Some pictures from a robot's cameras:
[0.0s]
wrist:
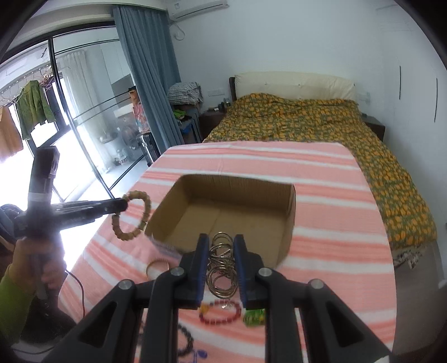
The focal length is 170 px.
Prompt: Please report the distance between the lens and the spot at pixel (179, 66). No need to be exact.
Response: 2104 mm.

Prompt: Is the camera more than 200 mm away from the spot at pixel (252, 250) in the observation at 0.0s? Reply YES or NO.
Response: YES.

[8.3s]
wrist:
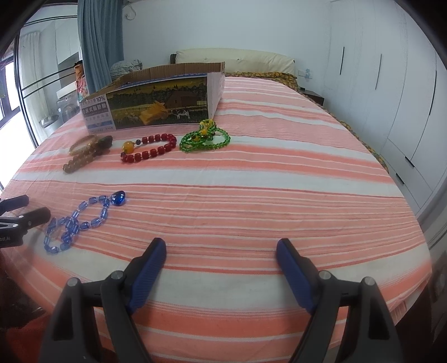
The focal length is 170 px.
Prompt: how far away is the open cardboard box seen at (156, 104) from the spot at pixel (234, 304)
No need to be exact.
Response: 286 mm.

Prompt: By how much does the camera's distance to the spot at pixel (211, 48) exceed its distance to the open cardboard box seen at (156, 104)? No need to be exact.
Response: 1478 mm.

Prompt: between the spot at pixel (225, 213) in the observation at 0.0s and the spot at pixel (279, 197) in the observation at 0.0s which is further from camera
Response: The spot at pixel (225, 213) in the observation at 0.0s.

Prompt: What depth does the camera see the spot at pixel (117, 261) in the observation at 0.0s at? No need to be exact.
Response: 387 mm.

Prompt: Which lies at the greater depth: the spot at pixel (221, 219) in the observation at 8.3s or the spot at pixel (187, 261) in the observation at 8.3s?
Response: The spot at pixel (221, 219) in the observation at 8.3s.

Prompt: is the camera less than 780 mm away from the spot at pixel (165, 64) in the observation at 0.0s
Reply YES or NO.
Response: NO.

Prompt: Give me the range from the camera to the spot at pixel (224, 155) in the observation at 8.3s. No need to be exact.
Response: 200 mm.

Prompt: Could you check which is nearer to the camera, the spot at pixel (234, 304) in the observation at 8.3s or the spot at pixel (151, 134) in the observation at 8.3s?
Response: The spot at pixel (234, 304) in the observation at 8.3s.

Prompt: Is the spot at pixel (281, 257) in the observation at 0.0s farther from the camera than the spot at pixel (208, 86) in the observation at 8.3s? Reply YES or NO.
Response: YES.

